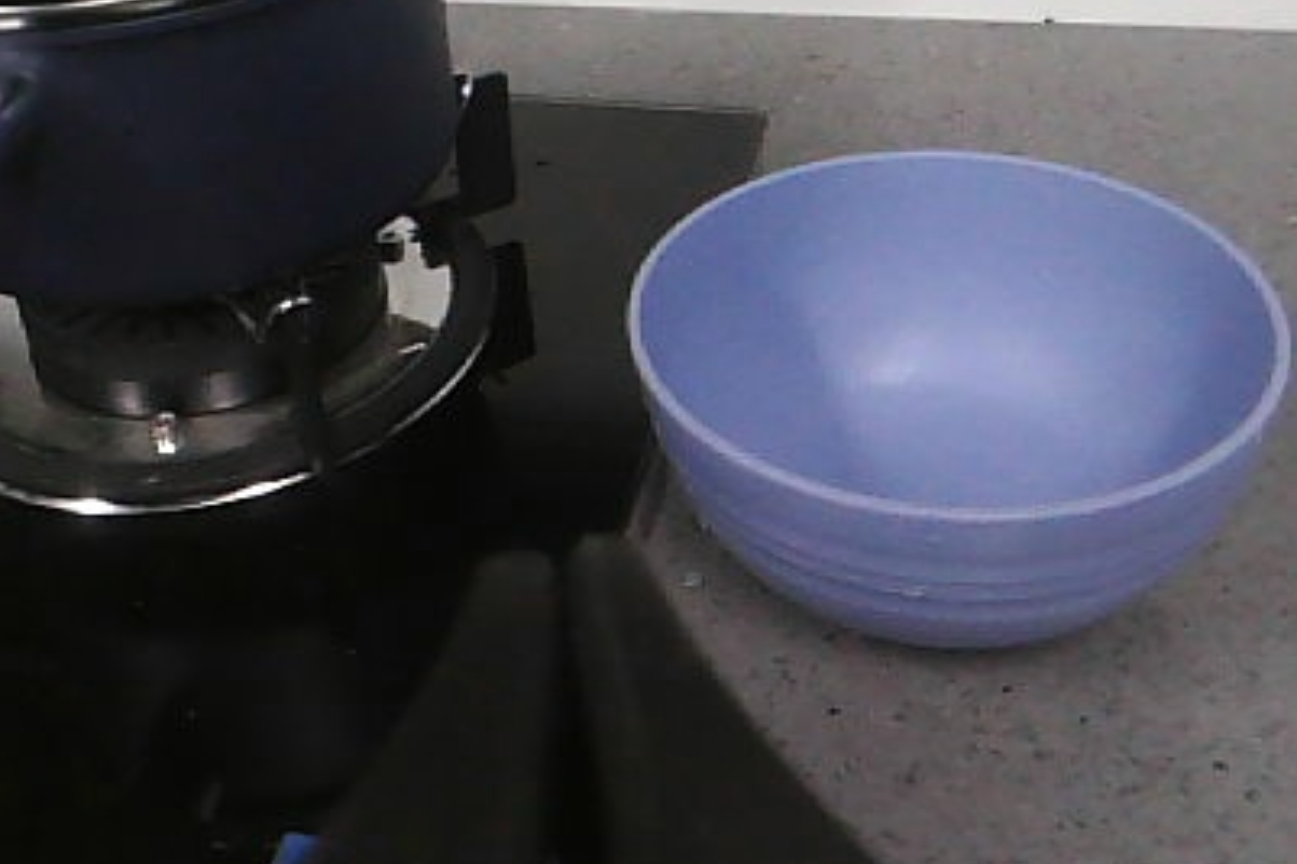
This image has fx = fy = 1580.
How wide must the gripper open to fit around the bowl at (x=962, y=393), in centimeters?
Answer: The span of the bowl at (x=962, y=393) from edge to edge is 13.2 centimeters.
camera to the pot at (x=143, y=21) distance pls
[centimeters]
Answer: The z-distance from the camera to the pot at (x=143, y=21) is 36.6 centimeters.
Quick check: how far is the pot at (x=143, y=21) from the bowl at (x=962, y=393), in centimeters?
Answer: The bowl at (x=962, y=393) lies at a distance from the pot at (x=143, y=21) of about 23.7 centimeters.
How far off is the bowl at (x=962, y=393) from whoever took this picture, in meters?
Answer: The range from the camera to the bowl at (x=962, y=393) is 0.436 meters.
